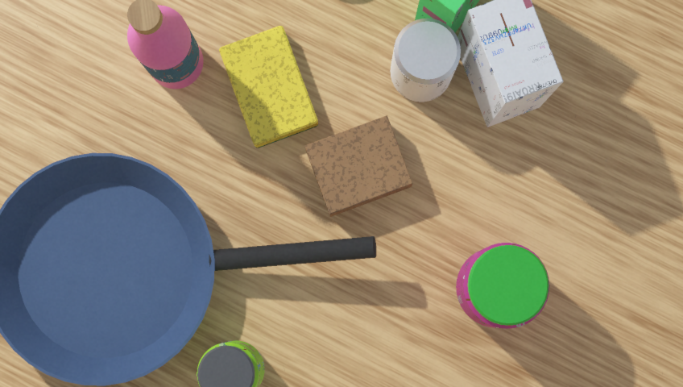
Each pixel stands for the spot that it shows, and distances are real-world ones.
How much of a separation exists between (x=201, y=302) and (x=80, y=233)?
0.156 meters

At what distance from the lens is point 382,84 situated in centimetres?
146.6

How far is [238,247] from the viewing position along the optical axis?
1.411 m

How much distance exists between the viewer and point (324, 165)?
141.6 cm

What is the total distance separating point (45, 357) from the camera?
141.2 cm

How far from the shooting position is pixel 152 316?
4.727 ft

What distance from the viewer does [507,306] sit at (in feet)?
4.345

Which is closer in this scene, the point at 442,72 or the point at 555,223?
the point at 442,72

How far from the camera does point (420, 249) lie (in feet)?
4.756

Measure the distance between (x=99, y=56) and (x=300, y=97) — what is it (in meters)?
0.225

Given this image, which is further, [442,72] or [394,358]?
[394,358]

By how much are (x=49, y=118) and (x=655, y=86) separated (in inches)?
25.64

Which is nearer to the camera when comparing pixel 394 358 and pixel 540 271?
pixel 540 271

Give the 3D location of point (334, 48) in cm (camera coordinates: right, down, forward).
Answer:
(-0.7, -15.6, 146.9)

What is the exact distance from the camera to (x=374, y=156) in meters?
1.416

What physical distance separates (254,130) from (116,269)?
0.209 metres

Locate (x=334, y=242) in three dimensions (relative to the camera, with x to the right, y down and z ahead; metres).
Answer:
(-0.007, 0.050, 1.386)
